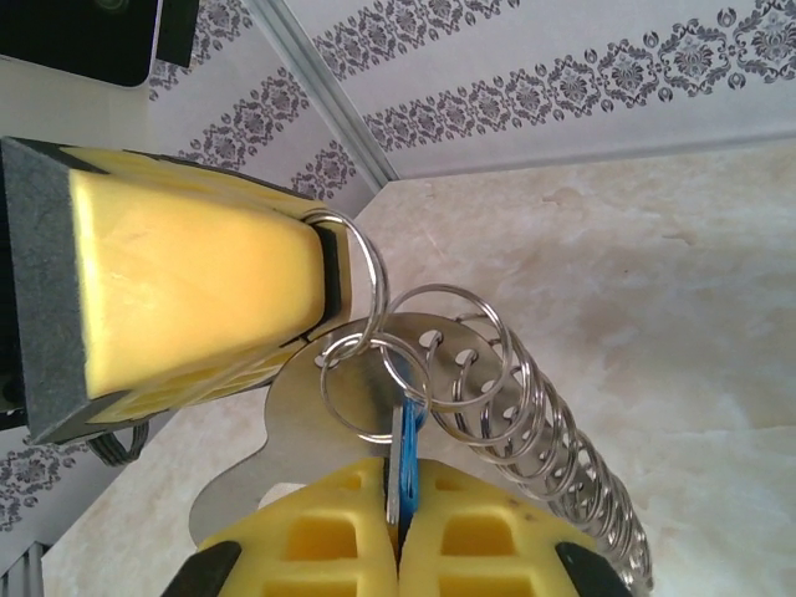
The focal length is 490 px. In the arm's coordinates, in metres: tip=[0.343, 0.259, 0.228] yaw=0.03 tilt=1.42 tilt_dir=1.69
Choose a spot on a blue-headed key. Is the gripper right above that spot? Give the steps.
Blue-headed key: at (407, 452)
Going straight down, the gripper lands at: (401, 488)
Error right in the image ~ 0.009 m
Error up in the image ~ -0.004 m
Image right, in the arm's axes = (cos(yaw), sin(yaw)) = (cos(0.03), sin(0.03)) = (1.000, 0.030)
Image up, in the arm's axes = (-sin(yaw), cos(yaw)) = (-0.030, 1.000)
Move = error right * image right + error up * image up = 0.009 * (1.000, 0.030) + (-0.004) * (-0.030, 1.000) = (0.009, -0.004) m
New position = tip + move = (0.343, 0.259) + (0.009, -0.004) = (0.352, 0.255) m
Length of the move = sqrt(0.009**2 + (-0.004)**2) = 0.010 m
Lined up (within 0.02 m)? 0.010 < 0.02, so yes
